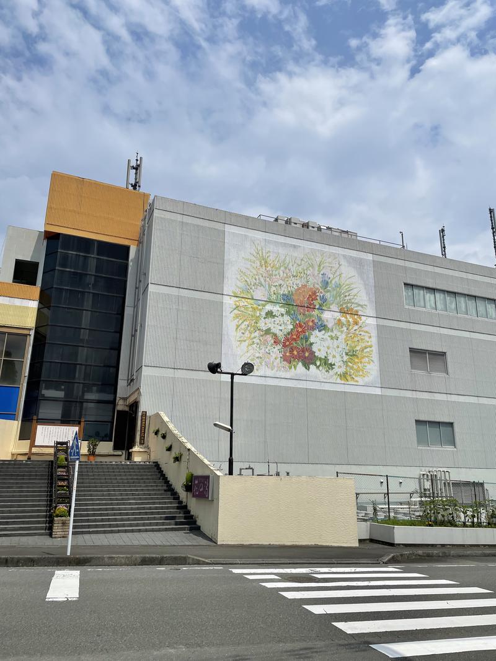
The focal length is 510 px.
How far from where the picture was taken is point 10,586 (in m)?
8.16

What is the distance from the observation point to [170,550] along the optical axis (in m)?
13.0

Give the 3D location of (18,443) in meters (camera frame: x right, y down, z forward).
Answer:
(-12.29, 6.04, 27.28)

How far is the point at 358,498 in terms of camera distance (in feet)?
84.9

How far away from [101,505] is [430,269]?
27.9m

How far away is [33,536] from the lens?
49.2 feet

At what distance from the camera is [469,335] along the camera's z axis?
36000 millimetres

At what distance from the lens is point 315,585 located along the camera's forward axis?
30.5ft

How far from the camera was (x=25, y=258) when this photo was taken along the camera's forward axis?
32.8 m

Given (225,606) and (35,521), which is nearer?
(225,606)

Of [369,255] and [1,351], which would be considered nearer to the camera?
[1,351]

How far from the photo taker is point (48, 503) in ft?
56.4

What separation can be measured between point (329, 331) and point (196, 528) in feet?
57.2

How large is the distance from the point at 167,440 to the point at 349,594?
569 inches

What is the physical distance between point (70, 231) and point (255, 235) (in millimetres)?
11576

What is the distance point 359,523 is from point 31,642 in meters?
14.7

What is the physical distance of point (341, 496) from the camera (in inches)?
663

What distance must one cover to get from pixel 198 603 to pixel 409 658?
3.17m

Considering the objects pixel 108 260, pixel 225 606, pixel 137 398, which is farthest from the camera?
pixel 108 260

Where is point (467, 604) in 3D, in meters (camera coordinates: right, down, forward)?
(3.48, 4.36, 8.09)

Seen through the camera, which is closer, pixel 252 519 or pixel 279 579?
pixel 279 579

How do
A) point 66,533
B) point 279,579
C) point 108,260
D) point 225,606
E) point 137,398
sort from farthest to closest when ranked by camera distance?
point 108,260, point 137,398, point 66,533, point 279,579, point 225,606

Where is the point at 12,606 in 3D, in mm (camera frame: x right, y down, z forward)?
(-3180, 3729, 6891)
